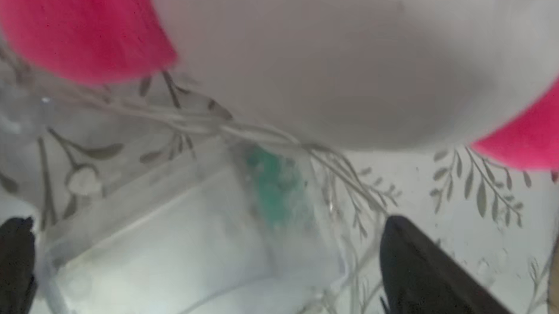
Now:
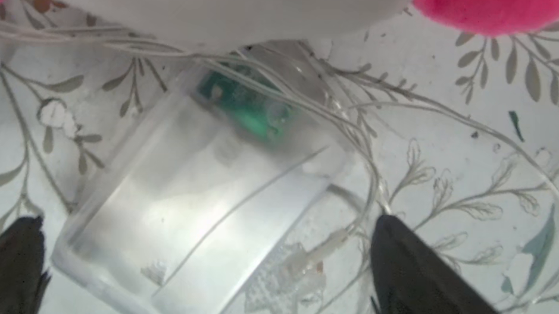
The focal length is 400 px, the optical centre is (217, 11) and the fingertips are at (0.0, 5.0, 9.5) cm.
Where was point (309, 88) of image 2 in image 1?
[321, 182]
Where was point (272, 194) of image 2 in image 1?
[270, 282]
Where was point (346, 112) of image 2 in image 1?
[343, 210]
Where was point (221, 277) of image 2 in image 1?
out of view
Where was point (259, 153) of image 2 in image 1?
[267, 235]
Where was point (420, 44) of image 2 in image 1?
[409, 156]
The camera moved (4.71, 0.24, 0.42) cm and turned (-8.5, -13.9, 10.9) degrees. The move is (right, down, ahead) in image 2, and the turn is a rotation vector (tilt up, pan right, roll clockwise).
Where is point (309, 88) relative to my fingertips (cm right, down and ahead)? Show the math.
Match in image 1: (321, 182)
Lens distortion: small
With the camera's turn undone = (321, 182) rotated by (8.5, 13.9, -10.9) degrees = (453, 97)
Disparity in x = 453 - 309 = 144 px
Pixels from centre = 453 - 217 = 236 px
Depth = (focal length · move right - pixels from centre · move ahead) / disparity = (400 · 4.71 - 236 · 0.42) / 144 = (1884 - 99.12) / 144 = 1784.88 / 144 = 12.4 cm
Right of the camera ≈ 2.9 cm
Down from the camera ≈ 2.2 cm
Offset = (right, down, depth) - fingertips = (2.9, 2.2, 12.4) - (0.0, 5.0, 9.5) = (2.9, -2.8, 2.9) cm
Is that point where the fingertips would close? no
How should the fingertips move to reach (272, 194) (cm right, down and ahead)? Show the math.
Match in image 1: (270, 282)
Lens distortion: small
With the camera's turn undone = (270, 282) rotated by (8.5, 13.9, -10.9) degrees = (411, 196)
Disparity in x = 411 - 272 = 139 px
Pixels from centre = 411 - 217 = 194 px
Depth = (focal length · move right - pixels from centre · move ahead) / disparity = (400 · 4.71 - 194 · 0.42) / 139 = (1884 - 81.48) / 139 = 1802.52 / 139 = 13.0 cm
Right of the camera ≈ 1.8 cm
Down from the camera ≈ 5.6 cm
Offset = (right, down, depth) - fingertips = (1.8, 5.6, 13.0) - (0.0, 5.0, 9.5) = (1.8, 0.6, 3.5) cm
Is that point where the fingertips would close? no
